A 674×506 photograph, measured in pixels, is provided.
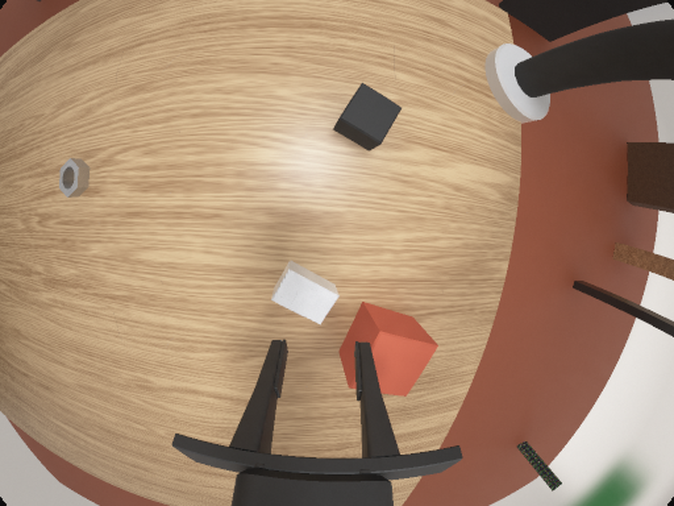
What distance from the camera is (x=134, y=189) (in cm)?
16.9

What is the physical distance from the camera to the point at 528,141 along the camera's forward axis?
932 mm

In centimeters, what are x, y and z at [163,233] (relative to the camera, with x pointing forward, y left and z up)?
(18.3, 14.5, 1.6)

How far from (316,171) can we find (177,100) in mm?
136

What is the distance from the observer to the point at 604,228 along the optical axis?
46.27 inches

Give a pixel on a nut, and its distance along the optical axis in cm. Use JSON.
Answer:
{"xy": [79, 181], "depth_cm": 14.4}

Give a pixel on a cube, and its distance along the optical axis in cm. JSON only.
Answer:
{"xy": [390, 348], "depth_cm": 17.4}

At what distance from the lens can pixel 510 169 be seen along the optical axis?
21.4 centimetres

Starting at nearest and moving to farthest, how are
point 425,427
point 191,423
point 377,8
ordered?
point 377,8 < point 191,423 < point 425,427

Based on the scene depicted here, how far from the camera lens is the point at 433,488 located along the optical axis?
1.571 m

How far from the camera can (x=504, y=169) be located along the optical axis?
0.700 ft

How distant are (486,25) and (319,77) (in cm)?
21.3

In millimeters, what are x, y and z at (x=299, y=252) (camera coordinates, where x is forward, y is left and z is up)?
(204, 30, 1)

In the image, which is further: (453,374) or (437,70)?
(453,374)

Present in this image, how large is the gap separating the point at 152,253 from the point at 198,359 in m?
0.109

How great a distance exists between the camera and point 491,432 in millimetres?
1441

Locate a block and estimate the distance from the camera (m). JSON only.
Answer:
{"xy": [304, 293], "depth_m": 0.184}

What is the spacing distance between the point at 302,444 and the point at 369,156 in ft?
1.077

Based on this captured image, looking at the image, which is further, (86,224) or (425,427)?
(425,427)

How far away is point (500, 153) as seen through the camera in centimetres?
20.9
